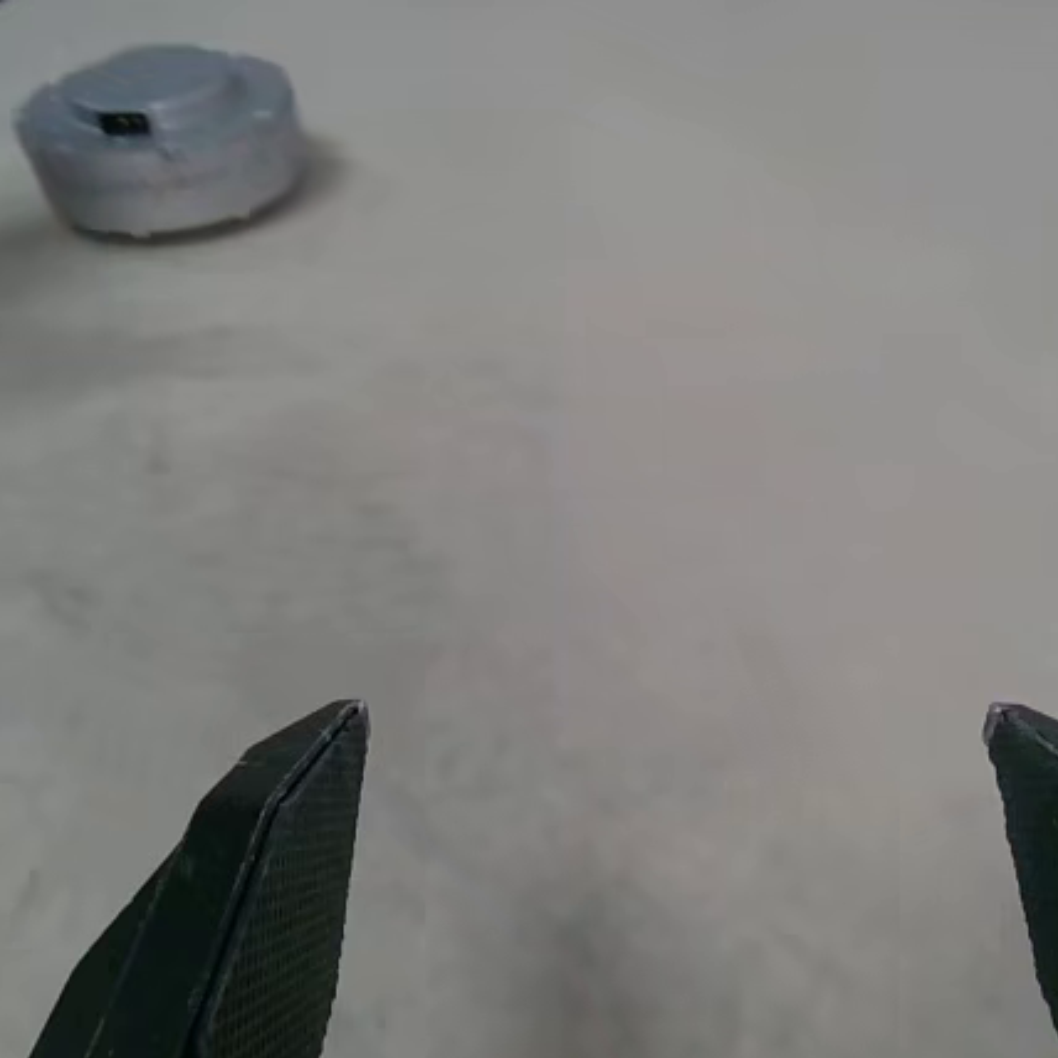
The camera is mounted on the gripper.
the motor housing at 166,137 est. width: 8.4 cm.
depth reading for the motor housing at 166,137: 29.9 cm.
